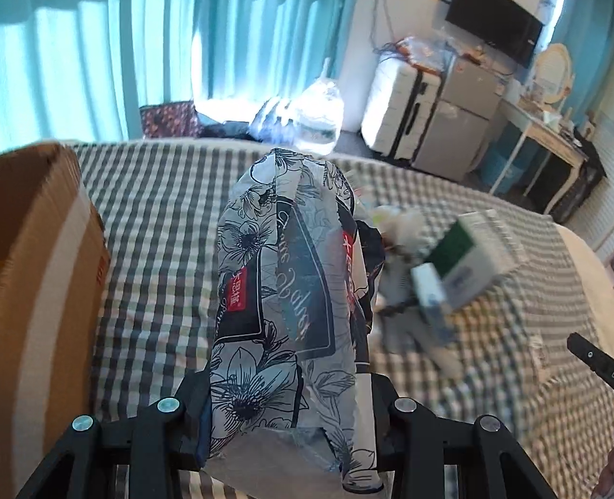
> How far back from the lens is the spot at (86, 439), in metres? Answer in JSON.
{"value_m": 0.05}
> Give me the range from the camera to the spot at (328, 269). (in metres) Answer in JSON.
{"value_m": 0.09}
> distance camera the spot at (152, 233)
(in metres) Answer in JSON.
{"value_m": 0.29}
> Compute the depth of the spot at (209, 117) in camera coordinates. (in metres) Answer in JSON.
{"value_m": 1.55}
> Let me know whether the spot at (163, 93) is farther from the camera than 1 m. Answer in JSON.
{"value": true}
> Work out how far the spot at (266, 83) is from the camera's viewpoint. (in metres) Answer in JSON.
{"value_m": 1.73}
